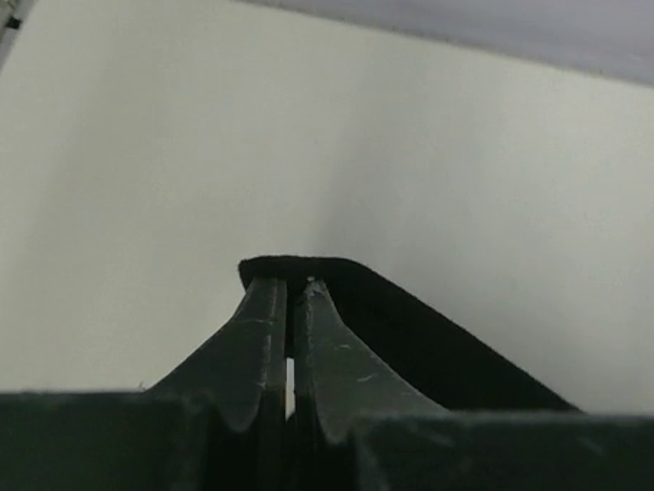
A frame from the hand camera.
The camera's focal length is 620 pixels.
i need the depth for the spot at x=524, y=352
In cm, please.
Roughly 32.2 cm.
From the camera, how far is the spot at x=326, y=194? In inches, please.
I'd say 13.9 in.
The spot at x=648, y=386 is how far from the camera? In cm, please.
It's 31.5 cm away.
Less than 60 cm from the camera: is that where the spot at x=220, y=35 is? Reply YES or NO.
YES
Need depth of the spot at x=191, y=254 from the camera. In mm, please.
About 348 mm.
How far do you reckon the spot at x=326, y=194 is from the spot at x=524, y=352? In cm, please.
About 13.3 cm, straight-line.
